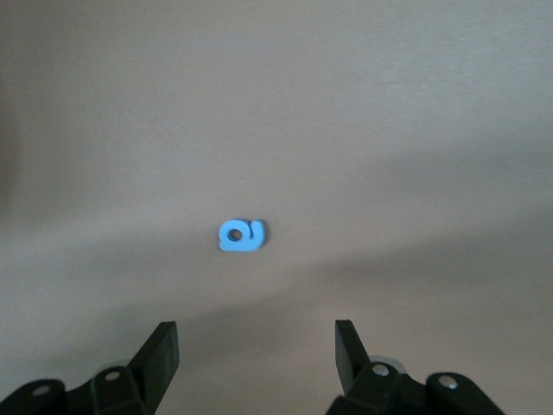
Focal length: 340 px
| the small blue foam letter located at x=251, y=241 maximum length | 3 cm |
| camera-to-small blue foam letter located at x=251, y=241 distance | 25 cm |
